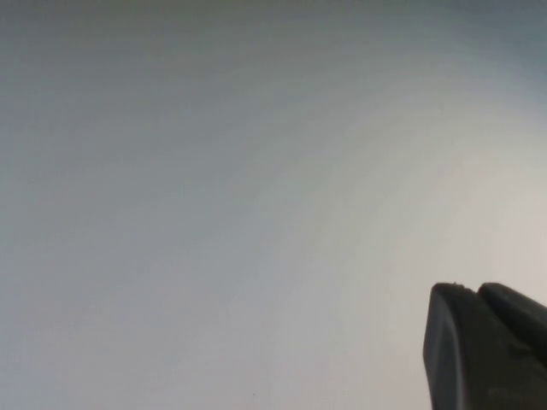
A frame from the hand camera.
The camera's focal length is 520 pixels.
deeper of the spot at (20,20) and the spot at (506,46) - The spot at (506,46).
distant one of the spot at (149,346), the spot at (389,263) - The spot at (389,263).
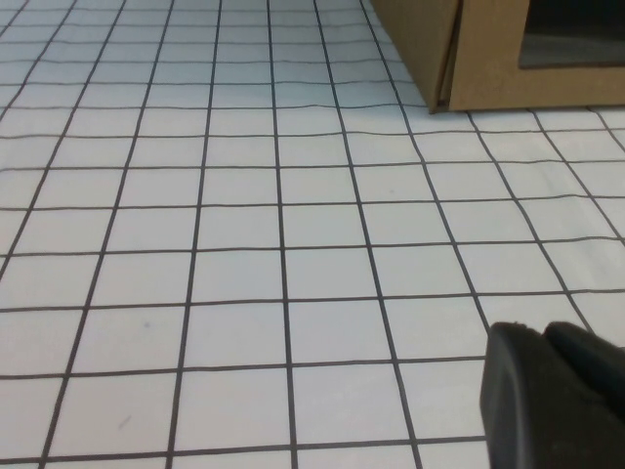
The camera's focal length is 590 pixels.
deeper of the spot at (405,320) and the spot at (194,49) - The spot at (194,49).
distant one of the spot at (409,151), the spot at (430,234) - The spot at (409,151).
